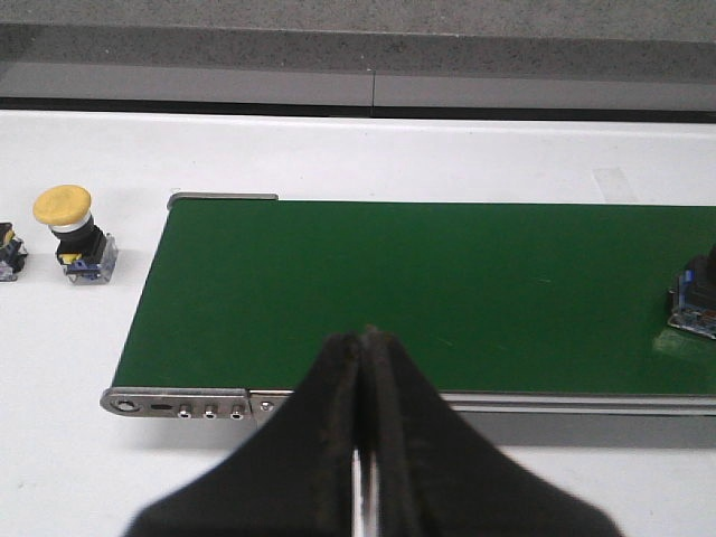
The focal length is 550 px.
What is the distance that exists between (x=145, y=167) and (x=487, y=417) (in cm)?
37.7

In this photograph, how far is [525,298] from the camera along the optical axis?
0.35 metres

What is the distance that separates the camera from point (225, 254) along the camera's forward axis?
14.47 inches

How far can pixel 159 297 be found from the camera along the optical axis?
1.129 feet

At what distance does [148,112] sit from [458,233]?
37.5 cm

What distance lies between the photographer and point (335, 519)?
0.06 m

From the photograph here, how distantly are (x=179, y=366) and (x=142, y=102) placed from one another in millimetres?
367

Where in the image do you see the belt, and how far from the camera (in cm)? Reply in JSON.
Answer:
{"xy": [425, 291], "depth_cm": 34.9}

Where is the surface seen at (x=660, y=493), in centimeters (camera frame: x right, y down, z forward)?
(18.3, 15.2, 33.5)

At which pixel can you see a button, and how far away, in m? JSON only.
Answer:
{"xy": [696, 300], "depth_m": 0.320}

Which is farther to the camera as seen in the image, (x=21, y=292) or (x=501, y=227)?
(x=21, y=292)

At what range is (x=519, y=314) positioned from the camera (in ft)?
1.11

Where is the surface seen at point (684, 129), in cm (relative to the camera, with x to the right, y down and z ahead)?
(34.2, -12.0, 58.2)

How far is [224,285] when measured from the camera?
1.149 feet

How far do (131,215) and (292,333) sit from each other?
0.775 ft

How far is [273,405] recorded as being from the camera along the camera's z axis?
307 mm

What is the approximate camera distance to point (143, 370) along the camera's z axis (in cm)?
31.0

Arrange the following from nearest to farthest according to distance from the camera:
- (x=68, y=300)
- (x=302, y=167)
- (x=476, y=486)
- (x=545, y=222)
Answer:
(x=476, y=486) < (x=545, y=222) < (x=68, y=300) < (x=302, y=167)

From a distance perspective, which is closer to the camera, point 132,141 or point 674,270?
point 674,270
